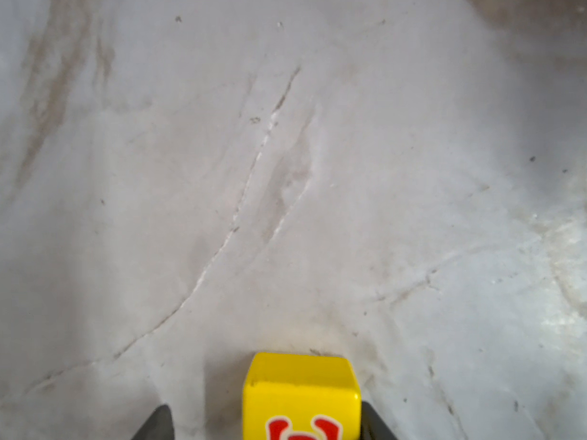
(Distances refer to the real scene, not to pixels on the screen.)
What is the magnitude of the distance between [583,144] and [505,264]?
35 millimetres

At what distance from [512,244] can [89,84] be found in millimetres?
128

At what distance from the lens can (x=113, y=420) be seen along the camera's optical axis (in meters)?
0.094

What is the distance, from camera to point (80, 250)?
0.094 meters

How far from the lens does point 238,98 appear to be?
0.093 metres

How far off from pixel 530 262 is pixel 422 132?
1.73 inches

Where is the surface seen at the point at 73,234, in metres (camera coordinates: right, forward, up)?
(-0.068, 0.094, -0.004)

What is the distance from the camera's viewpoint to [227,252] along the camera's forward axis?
9.3 centimetres

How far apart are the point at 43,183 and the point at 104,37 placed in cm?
4.5

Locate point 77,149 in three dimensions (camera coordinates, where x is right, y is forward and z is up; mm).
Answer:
(-66, 93, 20)

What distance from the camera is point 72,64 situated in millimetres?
93

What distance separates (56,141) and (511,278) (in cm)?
13.7

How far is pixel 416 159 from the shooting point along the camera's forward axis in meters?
0.093

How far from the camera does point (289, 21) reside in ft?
0.303

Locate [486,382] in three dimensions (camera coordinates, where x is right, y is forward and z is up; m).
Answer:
(0.054, 0.093, -0.043)

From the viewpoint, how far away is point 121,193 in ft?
0.306

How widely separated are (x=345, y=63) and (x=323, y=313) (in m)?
0.066

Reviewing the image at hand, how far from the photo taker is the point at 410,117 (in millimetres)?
93
